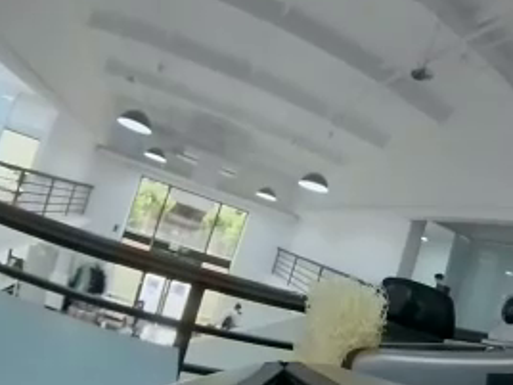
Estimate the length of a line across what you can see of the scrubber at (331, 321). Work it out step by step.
Real size: about 3.9 cm
Endpoints: (304, 315), (382, 334)
Size in the image = sqrt((382 - 304)^2 + (334 - 315)^2) = 80 px
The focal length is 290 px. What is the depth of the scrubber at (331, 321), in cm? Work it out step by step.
Distance from the camera = focal length * real size / size in the image = 290 * 3.9 / 80 = 14.1 cm
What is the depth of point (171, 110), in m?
6.02
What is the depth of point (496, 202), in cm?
313.3
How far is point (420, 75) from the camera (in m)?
2.21
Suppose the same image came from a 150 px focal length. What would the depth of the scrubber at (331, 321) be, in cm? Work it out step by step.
Distance from the camera = focal length * real size / size in the image = 150 * 3.9 / 80 = 7.3 cm
